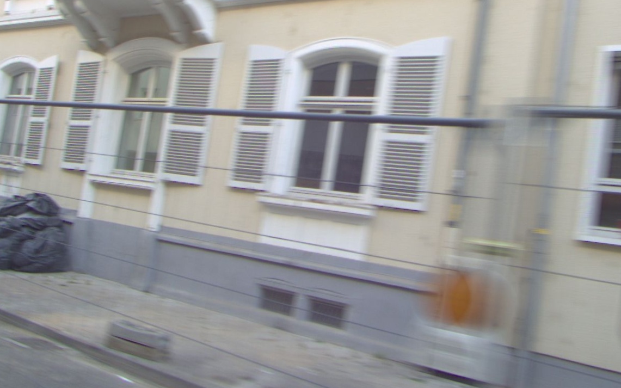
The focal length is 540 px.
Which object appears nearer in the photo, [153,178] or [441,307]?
[441,307]

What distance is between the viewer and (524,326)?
609 centimetres

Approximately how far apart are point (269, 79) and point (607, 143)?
471cm

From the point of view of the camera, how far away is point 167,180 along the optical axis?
9.04 metres

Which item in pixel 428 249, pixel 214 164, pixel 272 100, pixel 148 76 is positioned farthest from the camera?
pixel 148 76

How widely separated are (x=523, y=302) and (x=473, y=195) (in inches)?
52.2

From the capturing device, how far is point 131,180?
9423mm

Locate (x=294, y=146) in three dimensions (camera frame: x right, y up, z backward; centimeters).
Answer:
(-24, 68, -817)

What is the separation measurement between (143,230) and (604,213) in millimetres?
9375

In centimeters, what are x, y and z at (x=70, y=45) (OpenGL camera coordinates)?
(-489, 290, -1115)

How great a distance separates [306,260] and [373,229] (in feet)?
3.50

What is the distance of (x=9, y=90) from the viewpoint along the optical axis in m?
12.5

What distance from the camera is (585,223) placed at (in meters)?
5.94

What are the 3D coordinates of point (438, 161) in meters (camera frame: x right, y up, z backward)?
(1.63, 0.39, -6.79)

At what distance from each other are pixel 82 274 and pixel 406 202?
6371 mm

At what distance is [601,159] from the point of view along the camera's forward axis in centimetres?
615

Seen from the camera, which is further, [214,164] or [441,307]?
[214,164]

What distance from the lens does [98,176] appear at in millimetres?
9882

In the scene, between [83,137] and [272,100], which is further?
[83,137]

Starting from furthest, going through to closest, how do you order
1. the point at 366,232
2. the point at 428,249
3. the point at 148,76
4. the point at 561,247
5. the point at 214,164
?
1. the point at 148,76
2. the point at 214,164
3. the point at 366,232
4. the point at 428,249
5. the point at 561,247

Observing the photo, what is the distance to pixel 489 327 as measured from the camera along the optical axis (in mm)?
6157

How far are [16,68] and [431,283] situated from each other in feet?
34.7

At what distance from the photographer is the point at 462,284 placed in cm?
633
